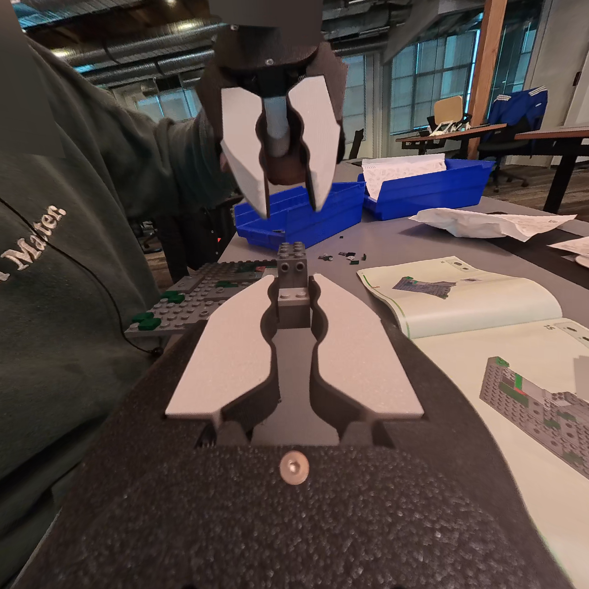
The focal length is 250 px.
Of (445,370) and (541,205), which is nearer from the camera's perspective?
(445,370)

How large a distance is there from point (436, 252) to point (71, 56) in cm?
625.7

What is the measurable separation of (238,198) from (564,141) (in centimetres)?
207.5

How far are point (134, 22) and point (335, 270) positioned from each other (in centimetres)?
590.5

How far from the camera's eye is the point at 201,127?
301 millimetres

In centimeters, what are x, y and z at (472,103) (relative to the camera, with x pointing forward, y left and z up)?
(355.0, -255.4, 274.3)

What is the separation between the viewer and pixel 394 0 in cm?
419.9

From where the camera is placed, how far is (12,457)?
162 millimetres

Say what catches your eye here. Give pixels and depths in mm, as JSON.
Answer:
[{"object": "darker brick", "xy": [290, 263], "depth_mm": 129}, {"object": "open instruction booklet", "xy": [462, 302], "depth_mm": 290}]

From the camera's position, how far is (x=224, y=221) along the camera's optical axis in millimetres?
1330

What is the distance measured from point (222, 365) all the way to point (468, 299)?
0.316 m

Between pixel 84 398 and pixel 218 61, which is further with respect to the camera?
pixel 84 398

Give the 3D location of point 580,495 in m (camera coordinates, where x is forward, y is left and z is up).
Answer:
(0.150, -0.173, -0.122)

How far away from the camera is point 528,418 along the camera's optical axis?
190 mm

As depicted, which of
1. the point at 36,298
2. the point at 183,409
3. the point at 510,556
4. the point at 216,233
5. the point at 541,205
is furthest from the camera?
the point at 541,205

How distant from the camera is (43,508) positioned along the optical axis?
0.184 meters

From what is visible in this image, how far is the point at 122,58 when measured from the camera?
4200 millimetres

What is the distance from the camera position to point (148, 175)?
14.18 inches
